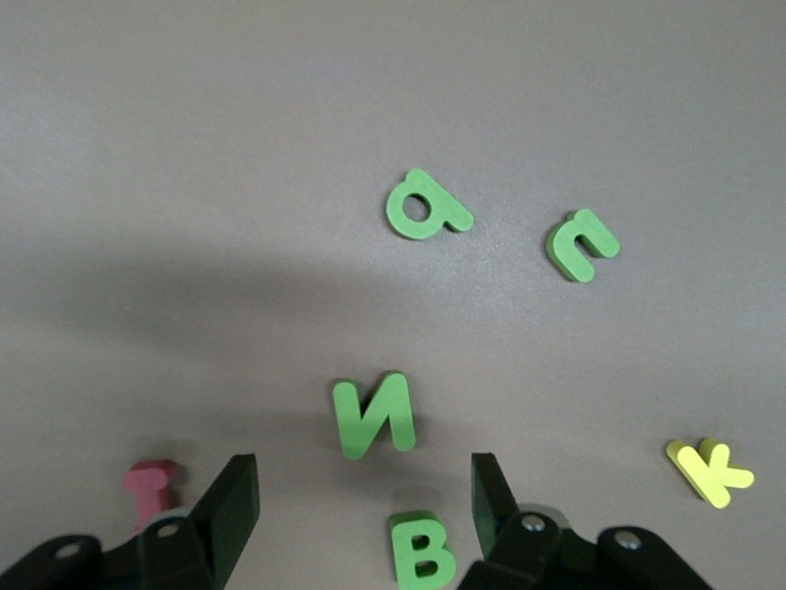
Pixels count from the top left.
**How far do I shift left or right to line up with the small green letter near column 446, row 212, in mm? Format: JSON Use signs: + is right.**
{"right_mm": 31}

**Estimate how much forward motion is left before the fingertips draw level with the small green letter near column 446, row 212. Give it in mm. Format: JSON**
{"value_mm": 32}

